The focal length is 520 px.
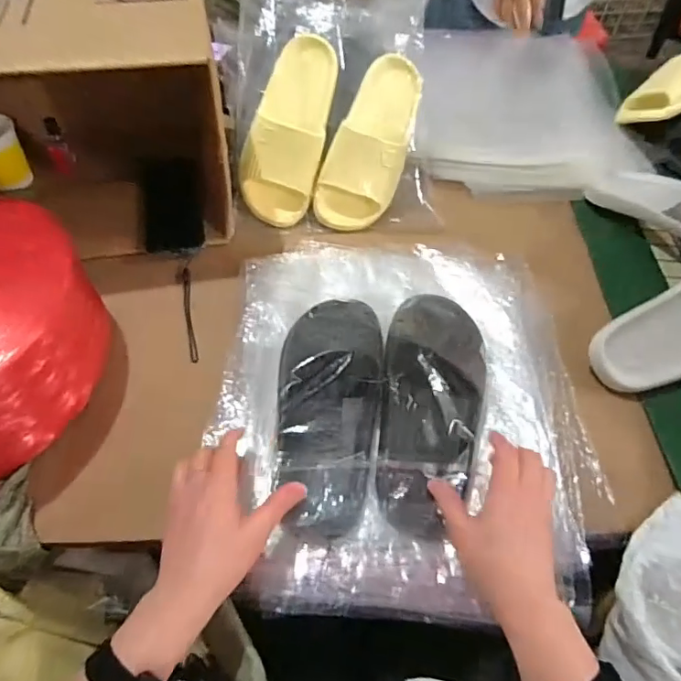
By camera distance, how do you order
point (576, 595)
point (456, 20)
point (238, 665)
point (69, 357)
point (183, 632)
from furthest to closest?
point (456, 20) → point (69, 357) → point (576, 595) → point (238, 665) → point (183, 632)

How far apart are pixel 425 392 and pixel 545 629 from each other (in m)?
0.215

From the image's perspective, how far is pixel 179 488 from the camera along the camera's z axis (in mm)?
436

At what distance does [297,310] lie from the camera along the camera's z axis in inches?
24.37

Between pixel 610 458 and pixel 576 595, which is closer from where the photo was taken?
pixel 576 595

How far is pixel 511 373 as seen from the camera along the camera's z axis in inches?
22.63

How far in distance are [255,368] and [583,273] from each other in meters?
0.449

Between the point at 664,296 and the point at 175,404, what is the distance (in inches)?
21.78

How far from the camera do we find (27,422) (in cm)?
49.8

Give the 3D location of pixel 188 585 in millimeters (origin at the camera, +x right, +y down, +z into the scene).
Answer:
(-112, 180, 380)

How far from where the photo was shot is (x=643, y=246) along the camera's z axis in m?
0.717

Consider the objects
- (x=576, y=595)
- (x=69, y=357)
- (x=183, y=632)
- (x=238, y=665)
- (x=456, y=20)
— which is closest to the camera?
(x=183, y=632)

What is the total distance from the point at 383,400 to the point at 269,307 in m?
0.196

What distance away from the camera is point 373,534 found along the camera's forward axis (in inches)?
18.45

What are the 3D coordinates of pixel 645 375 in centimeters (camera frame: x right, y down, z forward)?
(32.5, 3.7, 55.0)

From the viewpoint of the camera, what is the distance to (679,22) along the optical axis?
1.476 meters

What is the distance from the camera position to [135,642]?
1.197 feet

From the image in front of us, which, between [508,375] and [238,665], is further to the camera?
[508,375]

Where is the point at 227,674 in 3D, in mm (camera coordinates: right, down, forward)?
(-91, 270, 417)

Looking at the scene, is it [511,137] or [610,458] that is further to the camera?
[511,137]

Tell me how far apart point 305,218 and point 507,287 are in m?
0.288

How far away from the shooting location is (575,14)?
1148 millimetres

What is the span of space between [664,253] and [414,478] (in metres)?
0.499
